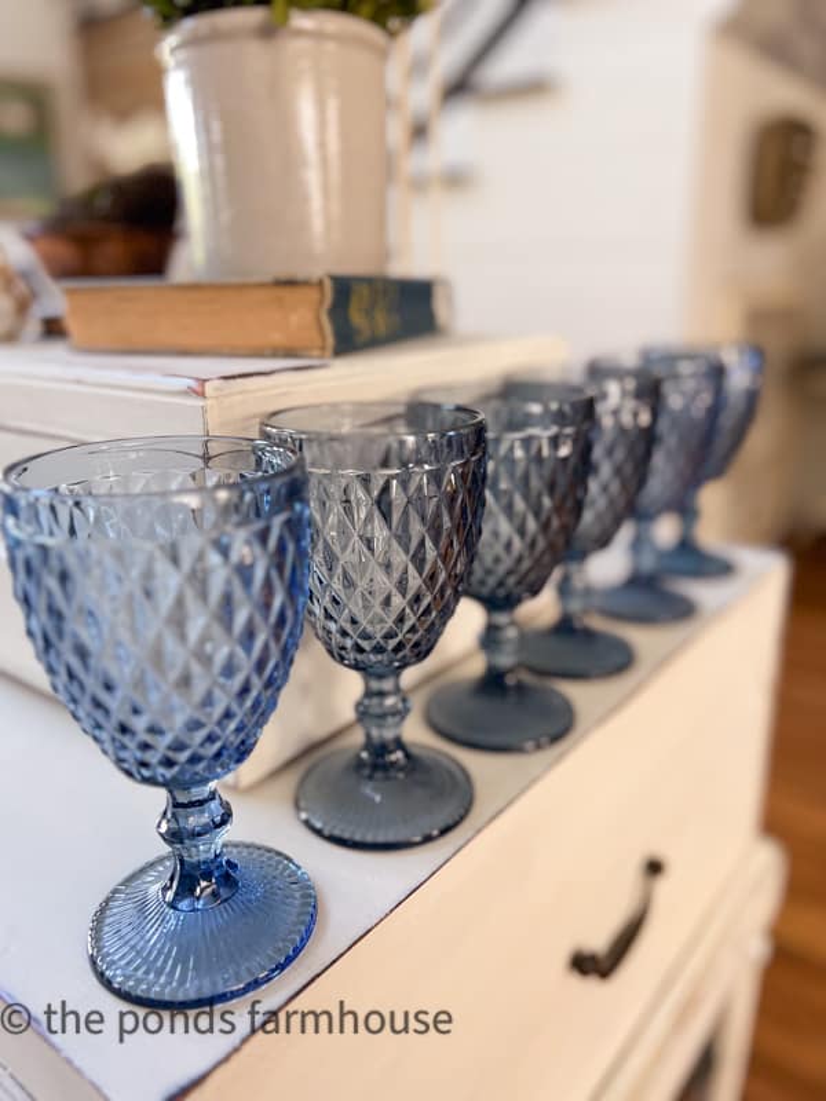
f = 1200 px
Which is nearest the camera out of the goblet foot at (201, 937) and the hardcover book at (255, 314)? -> the goblet foot
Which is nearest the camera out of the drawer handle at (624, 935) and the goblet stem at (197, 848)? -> the goblet stem
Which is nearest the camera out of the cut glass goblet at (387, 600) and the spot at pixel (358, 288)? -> the cut glass goblet at (387, 600)
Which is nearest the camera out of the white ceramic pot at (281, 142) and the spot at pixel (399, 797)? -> the spot at pixel (399, 797)
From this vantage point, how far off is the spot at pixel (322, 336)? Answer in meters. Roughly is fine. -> 0.53 meters
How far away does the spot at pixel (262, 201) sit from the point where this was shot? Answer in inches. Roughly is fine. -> 22 inches
